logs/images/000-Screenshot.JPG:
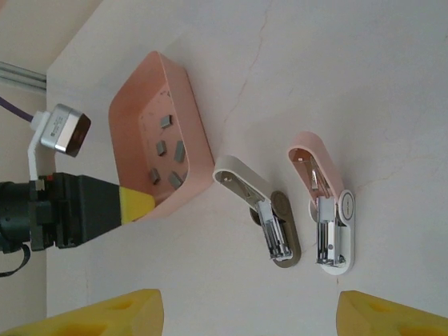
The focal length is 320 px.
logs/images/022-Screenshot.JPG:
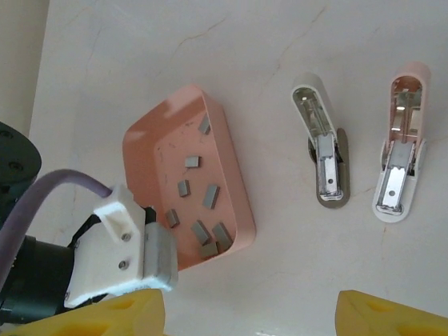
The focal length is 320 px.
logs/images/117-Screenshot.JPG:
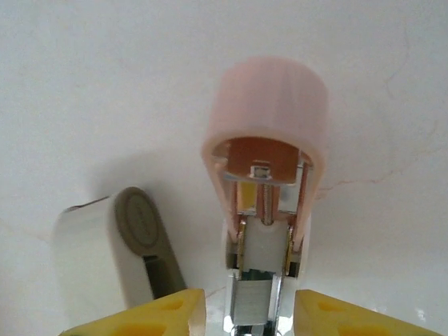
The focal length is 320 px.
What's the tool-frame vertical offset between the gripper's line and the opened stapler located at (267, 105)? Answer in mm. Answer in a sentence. In the gripper's frame, the opened stapler located at (267, 105) sits relative to its pointing line, up or down, at 62 mm up.
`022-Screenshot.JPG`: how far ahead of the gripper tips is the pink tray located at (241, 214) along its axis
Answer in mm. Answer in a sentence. Only counting the approach direction, the pink tray located at (241, 214) is forward of the fingertip plane by 182 mm.
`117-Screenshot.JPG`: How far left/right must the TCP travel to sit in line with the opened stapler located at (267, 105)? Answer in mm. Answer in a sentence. The left/right gap between the gripper fingers and the opened stapler located at (267, 105) measures 2 mm to the right.
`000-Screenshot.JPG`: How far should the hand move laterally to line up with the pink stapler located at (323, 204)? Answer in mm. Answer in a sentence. Lining my fingers up with the pink stapler located at (323, 204) takes a sideways move of 56 mm to the right.
